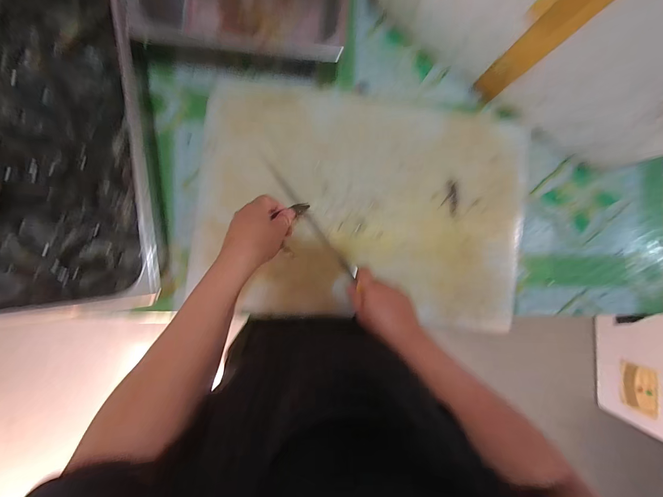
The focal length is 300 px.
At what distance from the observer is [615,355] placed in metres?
1.420

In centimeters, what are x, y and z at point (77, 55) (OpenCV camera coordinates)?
(-38.3, -29.2, 44.7)

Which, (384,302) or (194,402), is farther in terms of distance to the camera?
(384,302)

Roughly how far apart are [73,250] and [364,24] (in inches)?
24.98

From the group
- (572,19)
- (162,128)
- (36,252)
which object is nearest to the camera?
(572,19)

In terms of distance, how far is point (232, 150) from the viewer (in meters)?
0.505

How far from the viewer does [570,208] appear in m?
0.599

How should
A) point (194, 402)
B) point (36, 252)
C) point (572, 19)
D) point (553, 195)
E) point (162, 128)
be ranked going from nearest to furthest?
point (194, 402)
point (572, 19)
point (36, 252)
point (162, 128)
point (553, 195)

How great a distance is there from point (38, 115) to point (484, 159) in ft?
2.458

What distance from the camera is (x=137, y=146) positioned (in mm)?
433

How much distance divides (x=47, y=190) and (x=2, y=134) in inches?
4.15

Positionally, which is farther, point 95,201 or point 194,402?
point 95,201

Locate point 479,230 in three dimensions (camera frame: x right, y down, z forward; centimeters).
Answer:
(28.1, -3.3, 56.1)

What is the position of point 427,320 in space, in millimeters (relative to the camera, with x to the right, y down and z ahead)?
(175, 130, 536)

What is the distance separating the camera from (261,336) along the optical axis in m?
0.441

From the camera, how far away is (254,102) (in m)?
0.521

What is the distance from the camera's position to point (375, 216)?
21.45 inches

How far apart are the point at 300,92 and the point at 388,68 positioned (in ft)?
0.574

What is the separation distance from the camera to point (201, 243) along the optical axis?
1.687 feet

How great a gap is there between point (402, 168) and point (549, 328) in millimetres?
1861

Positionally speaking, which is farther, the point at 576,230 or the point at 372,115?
the point at 576,230

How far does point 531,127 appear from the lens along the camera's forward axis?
57.2 cm

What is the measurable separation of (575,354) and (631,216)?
1480 millimetres
